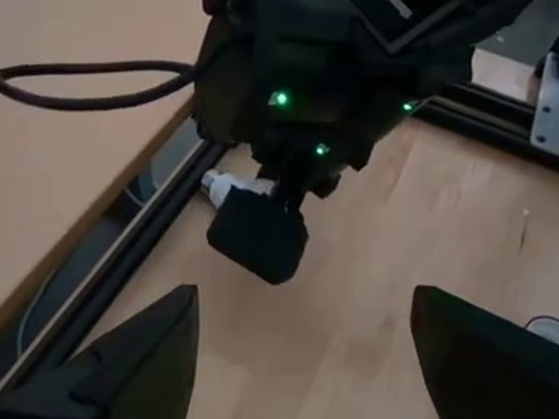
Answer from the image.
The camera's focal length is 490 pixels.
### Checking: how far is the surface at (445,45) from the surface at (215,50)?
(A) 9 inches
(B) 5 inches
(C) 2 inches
B

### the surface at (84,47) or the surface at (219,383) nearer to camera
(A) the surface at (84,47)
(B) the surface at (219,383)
B

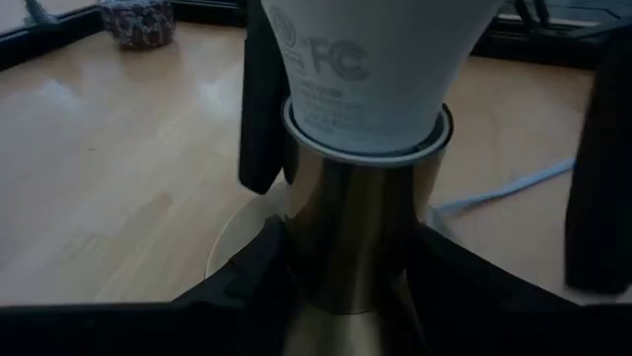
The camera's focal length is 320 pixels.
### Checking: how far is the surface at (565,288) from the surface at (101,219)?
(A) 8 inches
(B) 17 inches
A

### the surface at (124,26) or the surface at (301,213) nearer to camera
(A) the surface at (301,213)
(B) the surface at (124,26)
A

